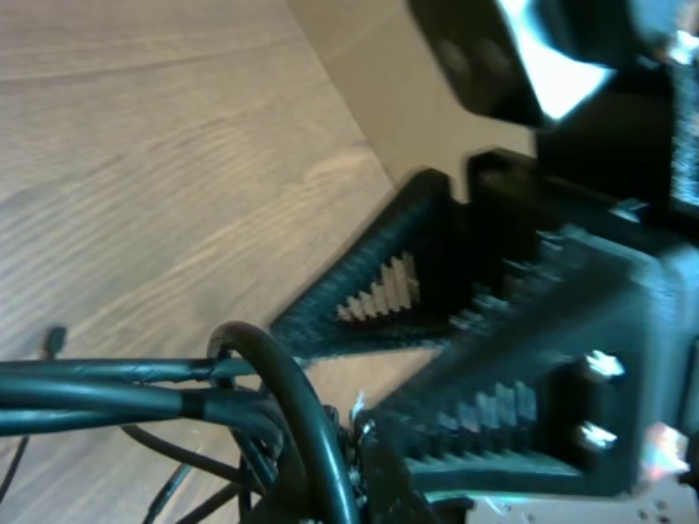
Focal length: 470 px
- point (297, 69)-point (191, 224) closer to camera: point (191, 224)
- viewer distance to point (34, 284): 0.38 m
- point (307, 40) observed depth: 0.87 m
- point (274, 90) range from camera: 0.73 m
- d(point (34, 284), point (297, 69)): 0.57 m
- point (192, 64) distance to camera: 0.61 m
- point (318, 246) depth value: 0.68 m
